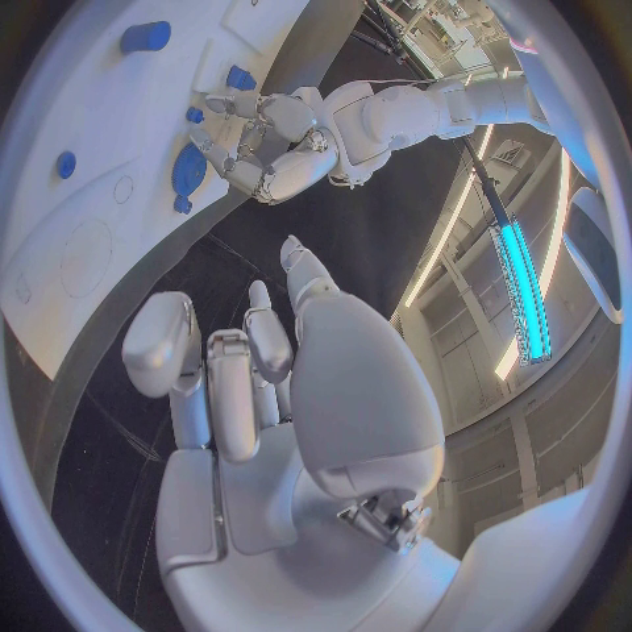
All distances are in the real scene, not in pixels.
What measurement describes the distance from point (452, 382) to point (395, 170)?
94.54 inches

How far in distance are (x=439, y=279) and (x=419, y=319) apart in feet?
2.299

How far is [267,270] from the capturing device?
98.6cm

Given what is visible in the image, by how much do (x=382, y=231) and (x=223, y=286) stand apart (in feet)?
3.058

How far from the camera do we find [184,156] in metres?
0.153

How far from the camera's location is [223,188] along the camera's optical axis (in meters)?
0.322

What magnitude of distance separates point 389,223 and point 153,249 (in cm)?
108.7

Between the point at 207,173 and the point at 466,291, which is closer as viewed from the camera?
the point at 207,173

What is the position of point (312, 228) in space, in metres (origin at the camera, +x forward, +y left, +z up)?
(0.916, -0.017, 0.374)

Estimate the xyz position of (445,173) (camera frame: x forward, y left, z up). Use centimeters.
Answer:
(79.5, -87.0, 72.7)

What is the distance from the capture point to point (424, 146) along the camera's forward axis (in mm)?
724

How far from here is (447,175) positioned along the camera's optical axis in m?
0.802

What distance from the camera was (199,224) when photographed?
11.78 inches

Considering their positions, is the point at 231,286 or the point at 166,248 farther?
the point at 231,286

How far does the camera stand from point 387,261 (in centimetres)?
106.6

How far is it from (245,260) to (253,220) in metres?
0.186

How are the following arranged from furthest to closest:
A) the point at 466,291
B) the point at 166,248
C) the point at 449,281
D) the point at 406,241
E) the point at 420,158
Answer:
the point at 449,281 → the point at 466,291 → the point at 406,241 → the point at 420,158 → the point at 166,248

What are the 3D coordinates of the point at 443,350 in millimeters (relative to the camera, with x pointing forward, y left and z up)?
(2259, -2053, -444)

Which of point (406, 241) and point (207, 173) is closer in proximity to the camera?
point (207, 173)

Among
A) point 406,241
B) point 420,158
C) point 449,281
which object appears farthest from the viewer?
point 449,281

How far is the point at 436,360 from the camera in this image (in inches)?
86.39

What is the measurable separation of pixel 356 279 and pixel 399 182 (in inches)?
21.73

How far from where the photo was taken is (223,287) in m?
0.849
